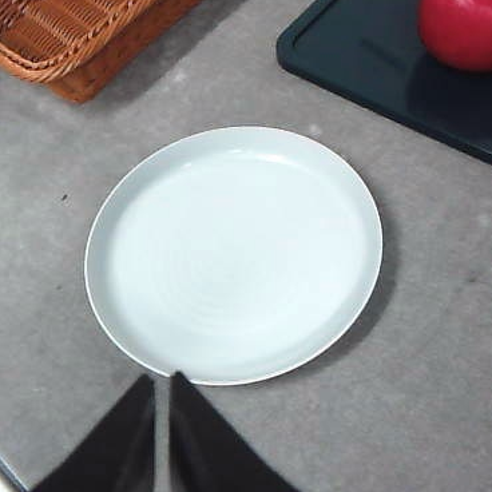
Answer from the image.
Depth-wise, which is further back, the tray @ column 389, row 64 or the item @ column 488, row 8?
The tray.
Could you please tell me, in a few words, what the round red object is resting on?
A dark flat board
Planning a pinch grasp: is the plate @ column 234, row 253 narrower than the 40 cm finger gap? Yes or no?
Yes.
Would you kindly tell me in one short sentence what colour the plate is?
The plate is white with a pale bluish tint.
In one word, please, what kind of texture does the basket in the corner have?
Woven
